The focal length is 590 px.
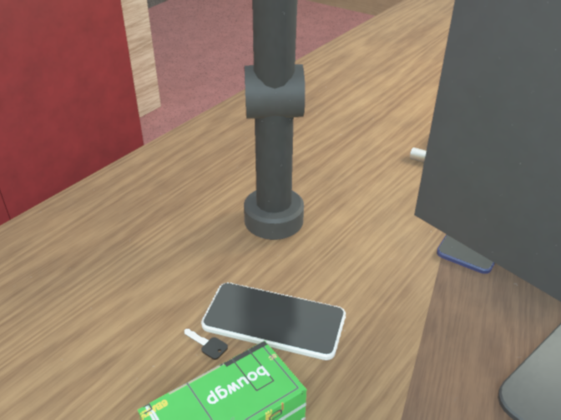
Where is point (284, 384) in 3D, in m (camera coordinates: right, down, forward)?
(0.003, 0.149, 0.501)

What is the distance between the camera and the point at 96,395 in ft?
1.90

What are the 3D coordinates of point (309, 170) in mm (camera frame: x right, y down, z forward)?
(44, -60, 889)

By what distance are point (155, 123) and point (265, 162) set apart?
5.471 ft

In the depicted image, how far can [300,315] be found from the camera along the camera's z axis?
0.65 metres

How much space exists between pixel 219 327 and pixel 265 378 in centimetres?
14.5

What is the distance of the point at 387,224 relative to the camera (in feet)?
2.59

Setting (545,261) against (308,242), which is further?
(308,242)

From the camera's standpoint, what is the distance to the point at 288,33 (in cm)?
60.2

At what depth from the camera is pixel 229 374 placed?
508 millimetres

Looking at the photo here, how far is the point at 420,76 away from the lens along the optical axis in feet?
3.76

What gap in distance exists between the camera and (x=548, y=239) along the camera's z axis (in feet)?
1.78

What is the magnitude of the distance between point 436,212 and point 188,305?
29.6 cm

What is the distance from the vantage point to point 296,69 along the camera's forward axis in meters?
0.65

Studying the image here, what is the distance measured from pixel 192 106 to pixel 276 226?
1.75 m

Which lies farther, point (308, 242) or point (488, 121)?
point (308, 242)
